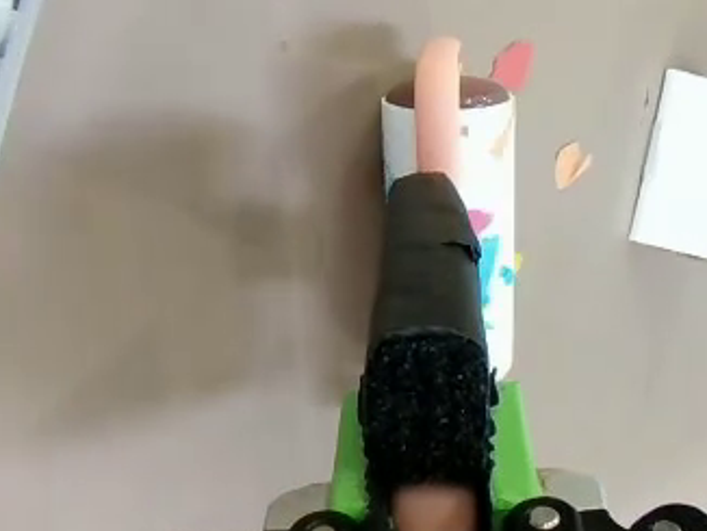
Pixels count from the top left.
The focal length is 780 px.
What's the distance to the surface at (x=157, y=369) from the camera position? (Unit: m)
0.23 m

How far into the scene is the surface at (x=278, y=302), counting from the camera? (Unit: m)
0.25 m

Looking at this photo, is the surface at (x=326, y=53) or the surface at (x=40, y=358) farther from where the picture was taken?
the surface at (x=326, y=53)

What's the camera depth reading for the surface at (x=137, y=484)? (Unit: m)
0.23 m

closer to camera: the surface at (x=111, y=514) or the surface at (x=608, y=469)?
the surface at (x=111, y=514)

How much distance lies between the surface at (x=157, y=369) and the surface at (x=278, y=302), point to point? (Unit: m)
0.05 m

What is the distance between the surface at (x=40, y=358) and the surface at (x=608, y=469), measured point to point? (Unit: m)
0.40 m

